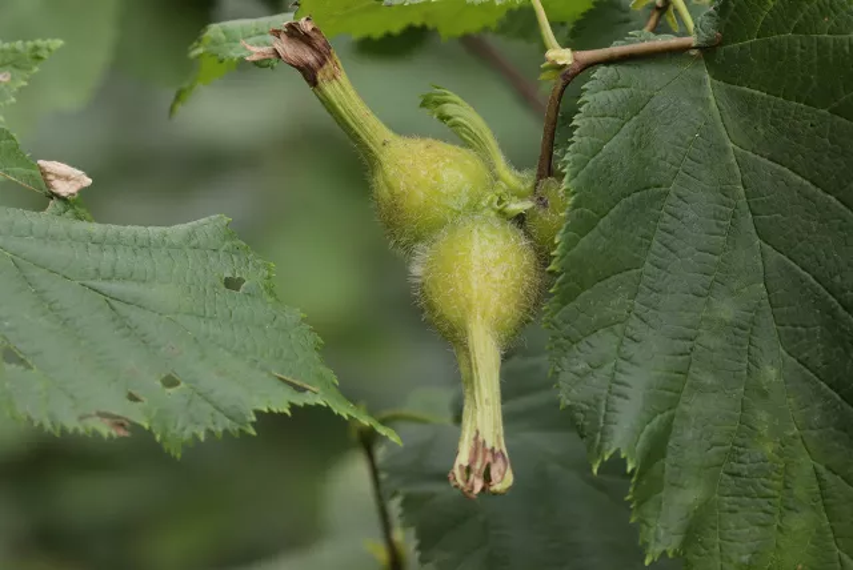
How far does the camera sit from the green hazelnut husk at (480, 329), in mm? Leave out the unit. 229
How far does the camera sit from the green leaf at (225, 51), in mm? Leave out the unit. 265
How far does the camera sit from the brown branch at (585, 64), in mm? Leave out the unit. 231
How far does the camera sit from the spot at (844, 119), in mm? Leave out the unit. 223
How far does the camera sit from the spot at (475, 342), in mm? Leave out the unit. 227
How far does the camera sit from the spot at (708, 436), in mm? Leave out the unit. 224
